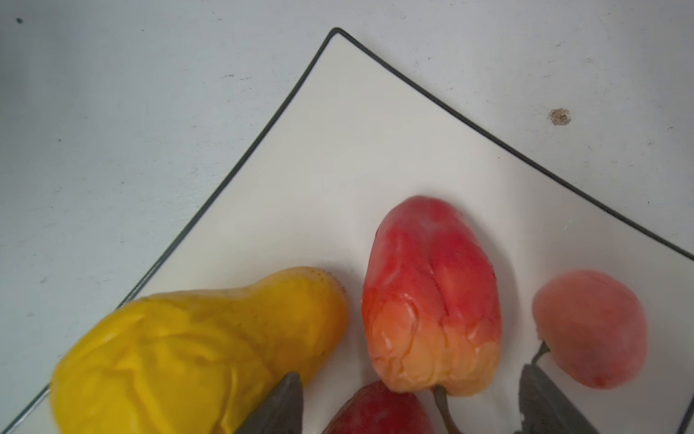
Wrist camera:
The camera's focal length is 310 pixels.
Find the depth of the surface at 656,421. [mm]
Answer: 118 mm
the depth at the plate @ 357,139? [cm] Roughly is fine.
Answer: 17 cm
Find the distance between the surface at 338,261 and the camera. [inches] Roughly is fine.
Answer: 6 in
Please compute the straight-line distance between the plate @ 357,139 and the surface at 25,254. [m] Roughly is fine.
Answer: 0.17 m
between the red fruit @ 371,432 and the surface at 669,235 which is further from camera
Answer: The surface at 669,235
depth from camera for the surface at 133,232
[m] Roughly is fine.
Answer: 0.18 m
